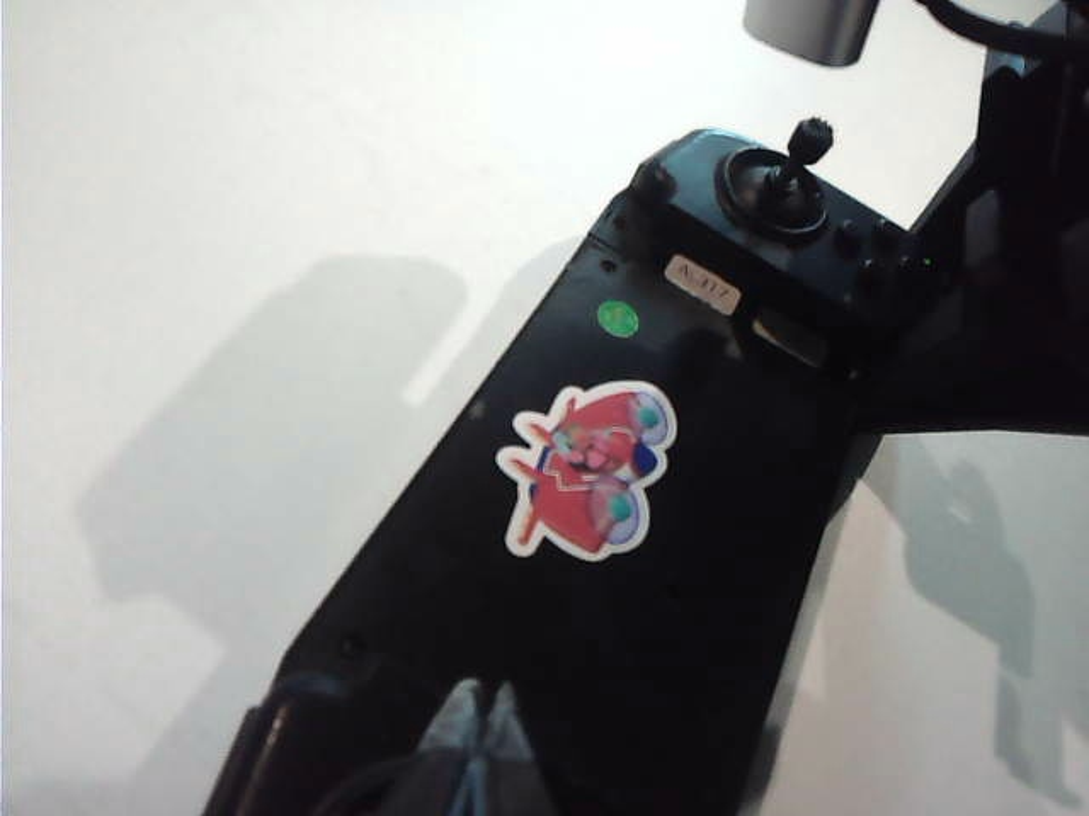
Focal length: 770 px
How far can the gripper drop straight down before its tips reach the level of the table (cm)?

6.4 cm

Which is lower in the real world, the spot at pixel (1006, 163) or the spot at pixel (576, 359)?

the spot at pixel (576, 359)

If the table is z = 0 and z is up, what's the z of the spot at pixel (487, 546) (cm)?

3.0 cm

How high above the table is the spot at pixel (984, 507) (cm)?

0.0 cm

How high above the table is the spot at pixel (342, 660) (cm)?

3.0 cm

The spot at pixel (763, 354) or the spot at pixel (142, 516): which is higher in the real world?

the spot at pixel (763, 354)

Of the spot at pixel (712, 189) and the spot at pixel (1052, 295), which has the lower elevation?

the spot at pixel (712, 189)

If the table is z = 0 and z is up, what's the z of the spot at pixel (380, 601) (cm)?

2.9 cm

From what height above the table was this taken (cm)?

16.2 cm

